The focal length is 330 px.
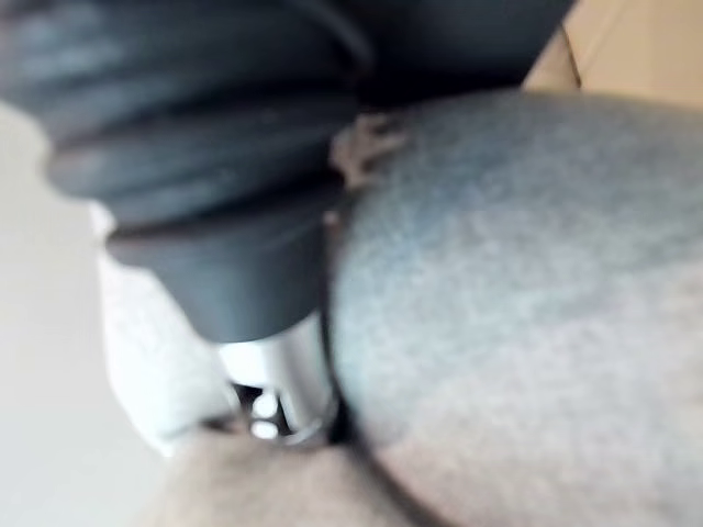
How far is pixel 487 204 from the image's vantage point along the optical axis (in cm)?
6.2

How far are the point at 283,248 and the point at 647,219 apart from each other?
6.6 cm

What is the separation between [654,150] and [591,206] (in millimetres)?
13

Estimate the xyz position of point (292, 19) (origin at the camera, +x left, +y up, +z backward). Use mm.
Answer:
(6, 31, -41)

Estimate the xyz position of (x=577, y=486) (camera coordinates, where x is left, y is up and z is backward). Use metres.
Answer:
(-0.033, -0.030, -0.047)

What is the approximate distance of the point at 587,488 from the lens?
0.046 meters

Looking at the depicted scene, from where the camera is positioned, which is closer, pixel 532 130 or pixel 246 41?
pixel 246 41

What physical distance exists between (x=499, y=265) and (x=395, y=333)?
0.025 meters

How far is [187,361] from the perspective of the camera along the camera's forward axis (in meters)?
0.073

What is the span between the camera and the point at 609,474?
45 millimetres

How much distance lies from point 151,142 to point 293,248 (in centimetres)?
2.3

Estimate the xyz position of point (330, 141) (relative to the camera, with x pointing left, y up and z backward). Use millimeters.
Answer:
(2, 20, -50)

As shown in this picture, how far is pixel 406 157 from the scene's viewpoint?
0.080m

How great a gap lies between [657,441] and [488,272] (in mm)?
33

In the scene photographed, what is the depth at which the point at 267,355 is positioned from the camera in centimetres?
6.3

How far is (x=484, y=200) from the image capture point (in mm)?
63

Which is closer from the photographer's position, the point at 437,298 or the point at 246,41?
the point at 246,41

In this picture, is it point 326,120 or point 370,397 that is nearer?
point 326,120

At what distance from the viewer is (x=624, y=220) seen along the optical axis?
6.2cm

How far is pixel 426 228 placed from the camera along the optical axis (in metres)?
0.074
